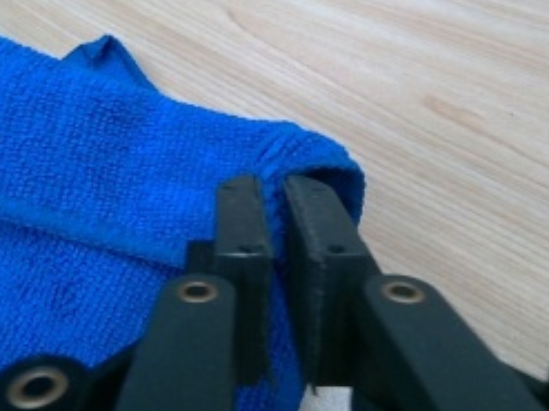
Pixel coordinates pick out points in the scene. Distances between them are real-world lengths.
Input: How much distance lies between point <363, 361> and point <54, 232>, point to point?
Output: 8.1 centimeters.
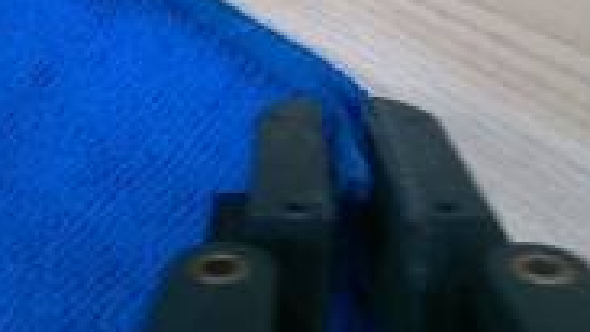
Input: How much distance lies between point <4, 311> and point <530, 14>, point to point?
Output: 9.7 centimeters.
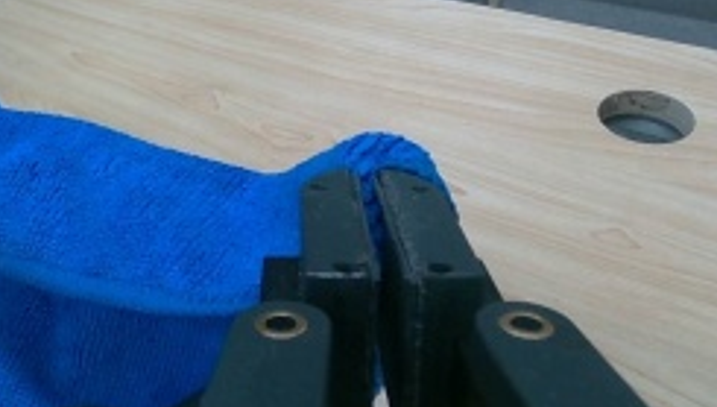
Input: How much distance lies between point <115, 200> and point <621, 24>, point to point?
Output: 156.8 centimeters.
